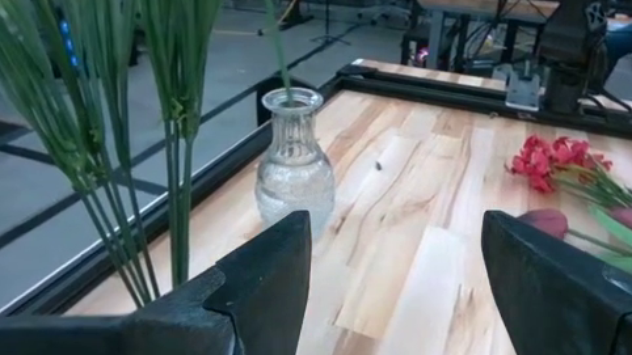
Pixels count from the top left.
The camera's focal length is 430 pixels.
Q1. How much further away from here is pixel x=367, y=147 than pixel x=382, y=343?
A: 21 inches
B: 5 inches
C: 45 inches
D: 10 inches
A1. D

Q2. I'd like the distance from the camera to pixel x=36, y=184.
A: 80 inches
B: 56 inches
A2. A

Q3. What depth would a depth sensor at the camera report for pixel x=479, y=233?
A: 16 inches
B: 34 inches
C: 11 inches
D: 24 inches
A3. A

Q4. Estimate depth: pixel x=533, y=144.
A: 42 inches
B: 90 inches
C: 19 inches
A4. C

Q5. What's the distance from my viewpoint to pixel x=83, y=30?
A: 21 inches
B: 12 inches
C: 7 inches
A5. C

Q6. What is the depth value of pixel x=106, y=81?
A: 11 inches
B: 4 inches
C: 3 inches
D: 7 inches
A6. D

